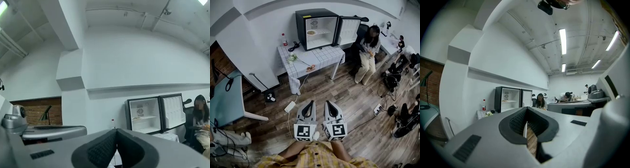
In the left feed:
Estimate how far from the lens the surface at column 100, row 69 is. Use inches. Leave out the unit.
45.8

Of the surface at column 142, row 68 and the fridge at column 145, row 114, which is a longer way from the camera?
surface at column 142, row 68

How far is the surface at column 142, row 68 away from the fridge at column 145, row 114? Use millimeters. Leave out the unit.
770

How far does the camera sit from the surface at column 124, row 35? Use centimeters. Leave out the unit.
142.9

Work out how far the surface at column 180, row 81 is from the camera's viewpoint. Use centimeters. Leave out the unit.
100.0

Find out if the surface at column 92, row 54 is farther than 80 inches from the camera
No.

